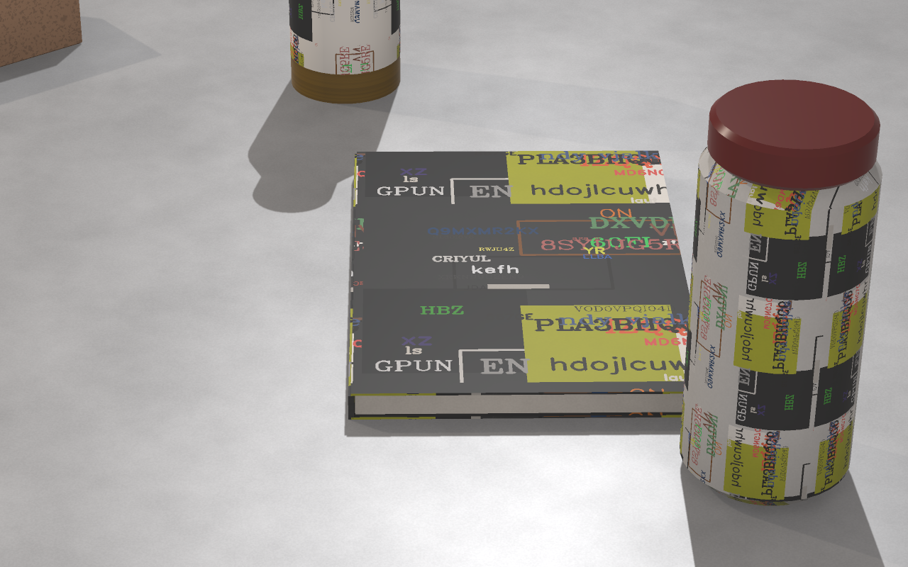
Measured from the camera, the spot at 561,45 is 114.9 centimetres away.
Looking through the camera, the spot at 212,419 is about 86.2 centimetres away.
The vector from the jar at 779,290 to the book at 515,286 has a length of 17.7 centimetres.
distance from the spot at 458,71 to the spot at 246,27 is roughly 11.6 centimetres
